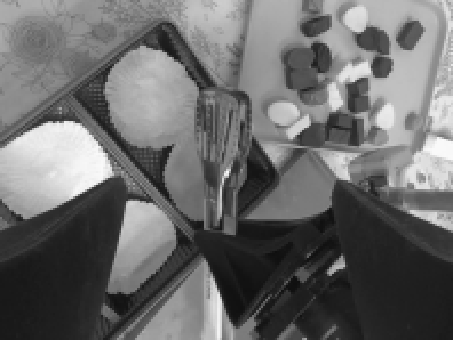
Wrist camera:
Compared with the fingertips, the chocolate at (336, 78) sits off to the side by 4.7 in to the right.
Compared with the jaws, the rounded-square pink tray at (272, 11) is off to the right.
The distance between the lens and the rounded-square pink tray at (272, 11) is 15.8 in.
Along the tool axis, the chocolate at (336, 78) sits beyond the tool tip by 9.8 in.
